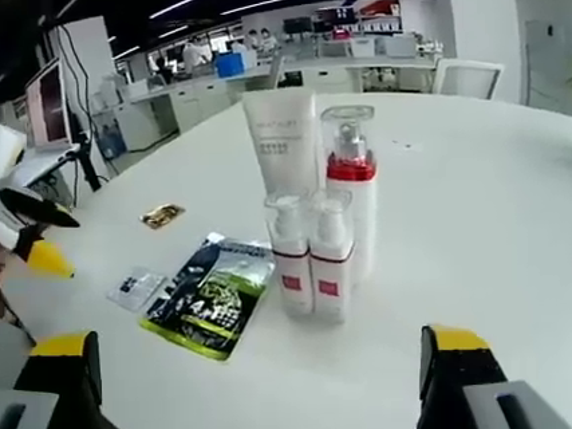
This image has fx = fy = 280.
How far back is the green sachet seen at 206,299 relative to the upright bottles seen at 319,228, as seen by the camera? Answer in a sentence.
Measured from the camera, the green sachet seen at 206,299 sits behind the upright bottles seen at 319,228 by 3.8 inches.
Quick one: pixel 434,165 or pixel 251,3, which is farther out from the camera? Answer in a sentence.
Given pixel 251,3 and pixel 434,165, the farther one from the lens is pixel 251,3.
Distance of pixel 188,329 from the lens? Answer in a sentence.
The camera is separated from pixel 188,329 by 9.9 inches.
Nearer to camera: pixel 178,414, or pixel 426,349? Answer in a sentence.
Of pixel 178,414 and pixel 426,349, the lower depth value goes to pixel 426,349.
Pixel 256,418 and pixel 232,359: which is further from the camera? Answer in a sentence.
Of pixel 256,418 and pixel 232,359, the more distant from the viewpoint is pixel 232,359.
